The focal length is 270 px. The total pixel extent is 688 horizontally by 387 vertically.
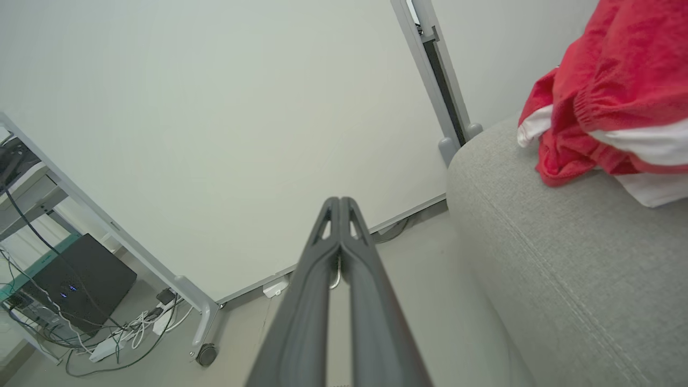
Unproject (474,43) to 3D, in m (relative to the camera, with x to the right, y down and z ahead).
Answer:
(0.310, -0.346, 0.596)

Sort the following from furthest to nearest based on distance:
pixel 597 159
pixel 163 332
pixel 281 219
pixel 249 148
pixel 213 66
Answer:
pixel 163 332 → pixel 281 219 → pixel 249 148 → pixel 213 66 → pixel 597 159

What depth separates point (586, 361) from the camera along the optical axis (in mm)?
176

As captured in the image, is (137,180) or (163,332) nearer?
(137,180)

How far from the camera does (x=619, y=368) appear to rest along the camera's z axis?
15.4 cm

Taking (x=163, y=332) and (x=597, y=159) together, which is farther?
(x=163, y=332)

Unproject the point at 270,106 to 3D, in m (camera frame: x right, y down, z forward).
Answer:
(-0.175, -0.213, 0.646)

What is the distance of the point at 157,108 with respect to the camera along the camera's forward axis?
2.087 feet

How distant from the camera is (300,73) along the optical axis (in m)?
0.613

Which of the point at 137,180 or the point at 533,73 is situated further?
the point at 137,180

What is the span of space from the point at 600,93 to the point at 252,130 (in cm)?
65.1

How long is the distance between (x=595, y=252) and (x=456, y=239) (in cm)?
56.0

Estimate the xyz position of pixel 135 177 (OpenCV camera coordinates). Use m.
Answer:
(-0.573, -0.042, 0.720)

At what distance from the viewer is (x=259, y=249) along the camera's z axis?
855mm

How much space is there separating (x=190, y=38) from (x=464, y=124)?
0.689 metres

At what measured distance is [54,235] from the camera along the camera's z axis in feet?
5.517

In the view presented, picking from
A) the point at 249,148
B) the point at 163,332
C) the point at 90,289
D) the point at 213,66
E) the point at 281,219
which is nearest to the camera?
the point at 213,66

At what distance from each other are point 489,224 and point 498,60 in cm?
50.9

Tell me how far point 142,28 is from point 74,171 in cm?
45.5

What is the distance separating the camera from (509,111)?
2.213 ft

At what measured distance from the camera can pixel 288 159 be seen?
71.4 centimetres

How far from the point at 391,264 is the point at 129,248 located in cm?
83.8

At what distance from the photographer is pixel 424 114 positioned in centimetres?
67.2
